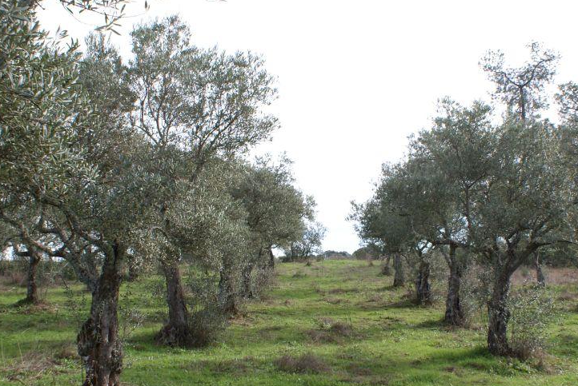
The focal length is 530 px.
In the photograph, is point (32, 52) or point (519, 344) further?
point (519, 344)

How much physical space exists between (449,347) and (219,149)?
11950mm

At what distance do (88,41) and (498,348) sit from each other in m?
17.5

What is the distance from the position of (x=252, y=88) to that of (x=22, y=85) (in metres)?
14.5

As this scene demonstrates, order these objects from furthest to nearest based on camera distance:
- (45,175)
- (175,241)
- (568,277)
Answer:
1. (568,277)
2. (175,241)
3. (45,175)

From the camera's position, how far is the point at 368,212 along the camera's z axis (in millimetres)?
33781

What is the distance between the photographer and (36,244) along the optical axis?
14.0 m

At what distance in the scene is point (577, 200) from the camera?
17.6 meters

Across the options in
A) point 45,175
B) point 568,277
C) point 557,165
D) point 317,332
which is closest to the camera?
point 45,175

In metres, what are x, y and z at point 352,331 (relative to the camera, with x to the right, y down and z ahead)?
(2.93, 6.36, 23.66)

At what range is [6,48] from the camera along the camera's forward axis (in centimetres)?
570

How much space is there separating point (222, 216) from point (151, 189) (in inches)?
175

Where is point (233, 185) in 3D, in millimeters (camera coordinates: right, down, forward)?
(-2558, -334, 25135)

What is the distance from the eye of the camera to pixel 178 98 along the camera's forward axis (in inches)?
754

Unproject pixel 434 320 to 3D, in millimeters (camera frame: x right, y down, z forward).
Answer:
(7857, 6880, 27597)

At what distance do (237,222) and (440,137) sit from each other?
372 inches

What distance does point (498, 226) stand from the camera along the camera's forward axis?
1833cm

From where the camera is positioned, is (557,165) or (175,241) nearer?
(175,241)

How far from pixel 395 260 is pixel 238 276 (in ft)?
61.1

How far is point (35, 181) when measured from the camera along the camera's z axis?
7517 millimetres

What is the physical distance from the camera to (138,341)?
2112cm

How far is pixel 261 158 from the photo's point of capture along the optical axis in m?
34.2

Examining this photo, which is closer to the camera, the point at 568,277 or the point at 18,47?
the point at 18,47
